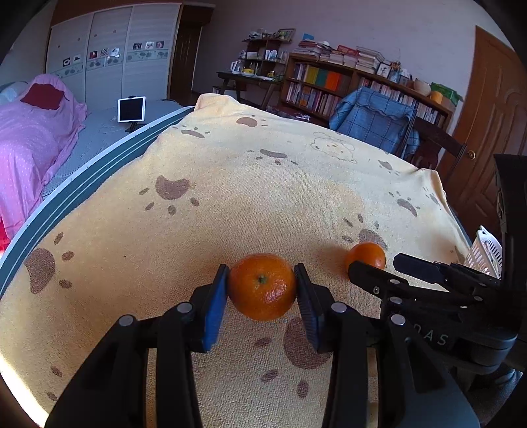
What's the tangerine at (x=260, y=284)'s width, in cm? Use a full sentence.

To grasp the tangerine at (x=260, y=284), the gripper must open about 3.7 cm.

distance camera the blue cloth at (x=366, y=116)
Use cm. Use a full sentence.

The distance between the lens and the blue cloth at (x=366, y=116) is 112.2 cm.

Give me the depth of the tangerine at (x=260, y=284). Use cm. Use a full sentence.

The tangerine at (x=260, y=284) appears at a camera distance of 9.8 cm.

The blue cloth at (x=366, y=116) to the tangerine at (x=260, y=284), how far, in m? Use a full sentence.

The Euclidean distance from the blue cloth at (x=366, y=116) to the tangerine at (x=260, y=284) measures 1.441 m.

